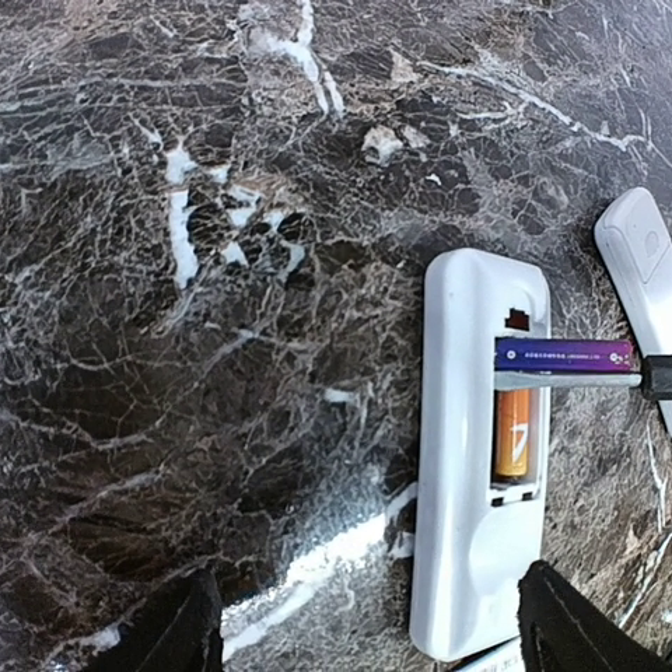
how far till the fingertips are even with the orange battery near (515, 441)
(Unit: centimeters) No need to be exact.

5

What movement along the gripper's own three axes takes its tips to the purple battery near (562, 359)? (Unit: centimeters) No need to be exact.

right 6; up 3; forward 6

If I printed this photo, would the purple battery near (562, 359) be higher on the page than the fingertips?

yes

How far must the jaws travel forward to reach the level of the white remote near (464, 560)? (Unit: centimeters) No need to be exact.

3

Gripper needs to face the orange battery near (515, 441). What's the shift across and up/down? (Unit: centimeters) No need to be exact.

right 5; up 0

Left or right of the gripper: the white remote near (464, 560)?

right

